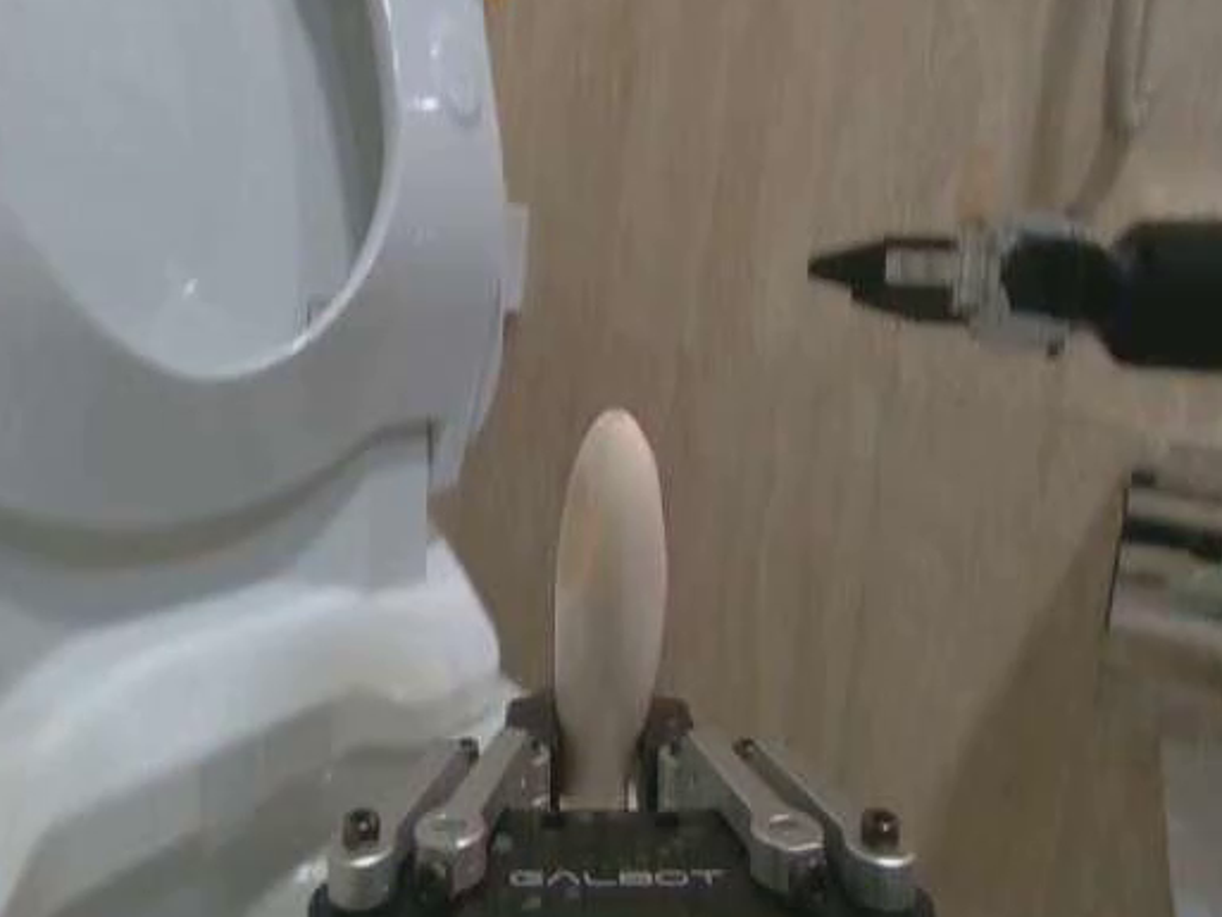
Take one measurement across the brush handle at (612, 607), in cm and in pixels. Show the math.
True span ≈ 2.5 cm
Edge pixels: (553, 607), (665, 607)
Span in the image = 665 − 553 = 112 px
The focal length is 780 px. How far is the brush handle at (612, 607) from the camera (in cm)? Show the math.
Distance = focal length × true span / span in the image = 780 × 2.5 / 112 = 17.4 cm
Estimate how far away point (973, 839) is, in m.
0.681
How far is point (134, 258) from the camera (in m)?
0.399
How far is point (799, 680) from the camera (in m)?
0.752
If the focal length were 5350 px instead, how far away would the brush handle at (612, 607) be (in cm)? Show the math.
Distance = focal length × true span / span in the image = 5350 × 2.5 / 112 = 119.4 cm
